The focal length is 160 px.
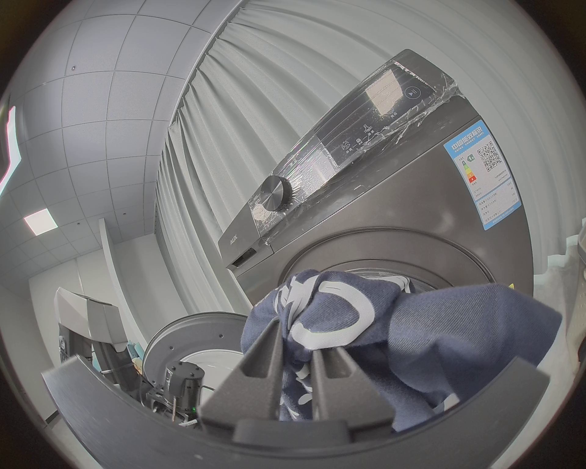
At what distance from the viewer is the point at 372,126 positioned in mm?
158

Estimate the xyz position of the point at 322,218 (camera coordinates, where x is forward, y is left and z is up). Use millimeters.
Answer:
(238, -43, 22)

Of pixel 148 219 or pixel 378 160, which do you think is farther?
pixel 148 219

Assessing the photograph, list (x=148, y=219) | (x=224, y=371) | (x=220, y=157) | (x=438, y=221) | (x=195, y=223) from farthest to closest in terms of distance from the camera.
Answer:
(x=148, y=219) > (x=195, y=223) > (x=220, y=157) > (x=224, y=371) > (x=438, y=221)

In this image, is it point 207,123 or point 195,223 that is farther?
point 195,223

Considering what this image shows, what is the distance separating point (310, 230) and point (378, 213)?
10.8cm

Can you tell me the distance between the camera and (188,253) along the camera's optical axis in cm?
152.9

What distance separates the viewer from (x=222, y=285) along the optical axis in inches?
50.26

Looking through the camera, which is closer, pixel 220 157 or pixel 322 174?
pixel 322 174

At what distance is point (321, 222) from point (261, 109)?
3.209 ft

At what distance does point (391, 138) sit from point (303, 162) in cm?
12.7

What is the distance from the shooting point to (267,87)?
76.6 cm

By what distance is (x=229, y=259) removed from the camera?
0.419 metres

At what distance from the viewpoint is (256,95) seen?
0.850m

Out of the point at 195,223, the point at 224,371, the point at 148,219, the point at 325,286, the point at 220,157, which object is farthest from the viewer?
the point at 148,219

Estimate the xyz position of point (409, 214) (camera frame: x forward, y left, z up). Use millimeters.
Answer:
(171, -143, 23)

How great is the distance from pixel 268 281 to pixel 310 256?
14.2cm

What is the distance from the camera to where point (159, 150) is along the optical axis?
1.828 meters

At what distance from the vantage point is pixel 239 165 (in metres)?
0.991

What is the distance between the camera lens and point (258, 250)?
13.58 inches

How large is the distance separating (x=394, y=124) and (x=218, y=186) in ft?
4.087

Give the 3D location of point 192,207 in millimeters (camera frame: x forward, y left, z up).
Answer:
(1382, 998, 259)

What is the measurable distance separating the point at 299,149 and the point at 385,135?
0.425 ft
